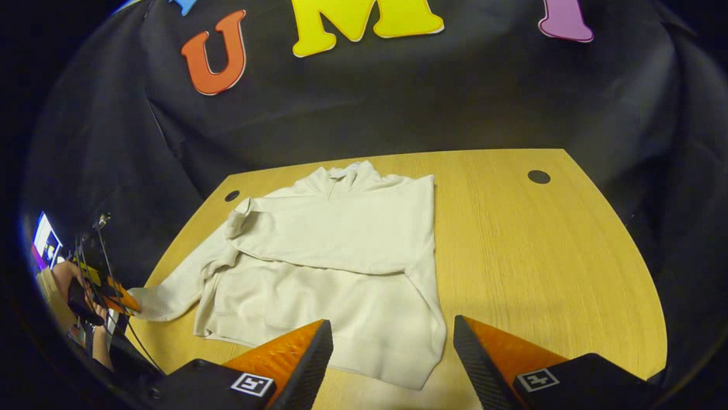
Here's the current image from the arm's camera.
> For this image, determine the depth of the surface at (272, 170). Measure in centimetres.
78.2 centimeters
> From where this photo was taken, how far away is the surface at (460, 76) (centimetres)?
46.4 centimeters
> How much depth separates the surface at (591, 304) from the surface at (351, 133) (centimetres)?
43.7 centimeters
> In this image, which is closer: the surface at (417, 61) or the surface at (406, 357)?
the surface at (406, 357)
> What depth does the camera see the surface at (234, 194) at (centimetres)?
72.8 centimeters
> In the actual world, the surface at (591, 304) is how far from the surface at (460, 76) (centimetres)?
56.7 centimeters
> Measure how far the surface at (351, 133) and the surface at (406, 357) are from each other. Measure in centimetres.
59.2 centimeters
